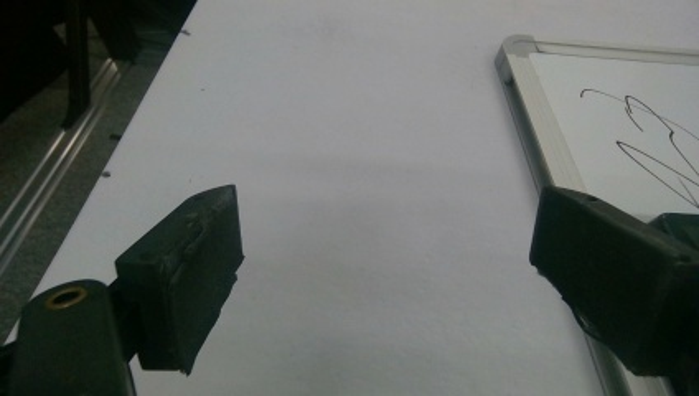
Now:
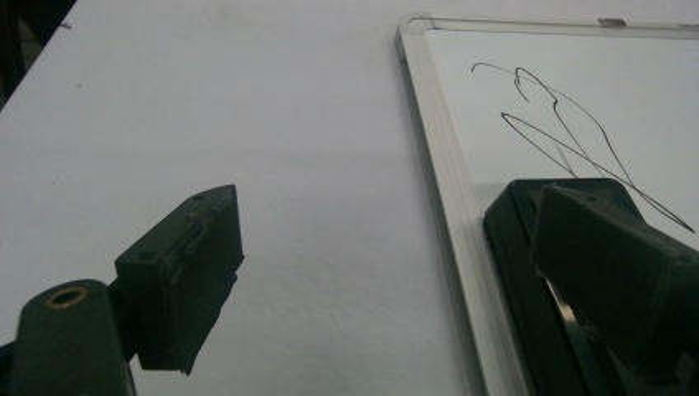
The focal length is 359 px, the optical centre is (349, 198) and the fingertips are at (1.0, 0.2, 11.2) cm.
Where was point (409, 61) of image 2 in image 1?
[518, 82]
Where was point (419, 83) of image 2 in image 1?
[530, 104]
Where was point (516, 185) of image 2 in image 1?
[668, 219]
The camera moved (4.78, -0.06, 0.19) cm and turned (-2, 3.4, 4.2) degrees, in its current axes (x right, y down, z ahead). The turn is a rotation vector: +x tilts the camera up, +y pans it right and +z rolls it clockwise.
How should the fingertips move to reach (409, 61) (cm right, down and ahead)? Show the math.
In image 1: (518, 82)
Lens distortion: small
Corrected for the turn = (518, 82) rotated by (2, -3.4, -4.2) degrees = (485, 60)
Shift in x = 485 − 409 = 76 px
Pixels from centre = 485 − 349 = 136 px
Depth = (focal length × move right − pixels from centre × move ahead) ÷ shift = (359 × 4.78 − 136 × 0.19) ÷ 76 = (1716.02 − 25.84) ÷ 76 = 1690.18 ÷ 76 = 22.2 cm
Right of the camera = (x − centre x) × depth ÷ focal length = (409 − 349) × 22.2 ÷ 359 = 3.7 cm
Down from the camera = (y − centre y) × depth ÷ focal length = (61 − 198) × 22.2 ÷ 359 = -8.5 cm
From the fingertips = (right, down, depth) − fingertips = (3.7, -8.5, 22.2) − (1.0, 0.2, 11.2) = (2.7, -8.7, 11.0) cm
Between the fingers? no
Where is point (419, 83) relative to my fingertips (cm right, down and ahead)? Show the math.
In image 1: (530, 104)
Lens distortion: small
Corrected for the turn = (530, 104) rotated by (2, -3.4, -4.2) degrees = (498, 81)
Shift in x = 498 − 419 = 79 px
Pixels from centre = 498 − 349 = 149 px
Depth = (focal length × move right − pixels from centre × move ahead) ÷ shift = (359 × 4.78 − 149 × 0.19) ÷ 79 = (1716.02 − 28.31) ÷ 79 = 1687.71 ÷ 79 = 21.4 cm
Right of the camera = (x − centre x) × depth ÷ focal length = (419 − 349) × 21.4 ÷ 359 = 4.2 cm
Down from the camera = (y − centre y) × depth ÷ focal length = (83 − 198) × 21.4 ÷ 359 = -6.9 cm
From the fingertips = (right, down, depth) − fingertips = (4.2, -6.9, 21.4) − (1.0, 0.2, 11.2) = (3.2, -7.1, 10.2) cm
Between the fingers? no
